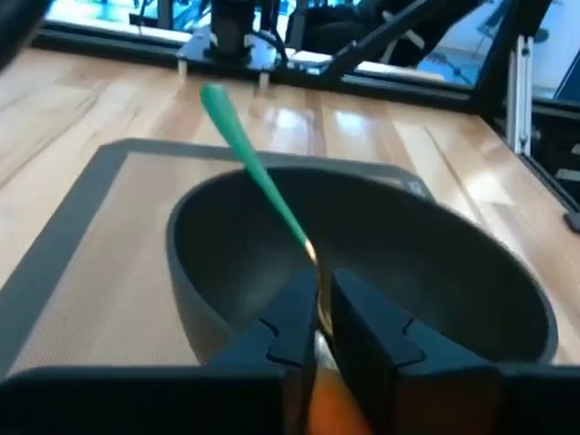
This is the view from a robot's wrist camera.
Find the round dark bowl. Give the pixel, then the depth in centimetres.

[384, 261], 21 centimetres

In this photo, does point [502, 303] lie less than 8 centimetres from the point the shot was taken from? Answer yes or no.

no

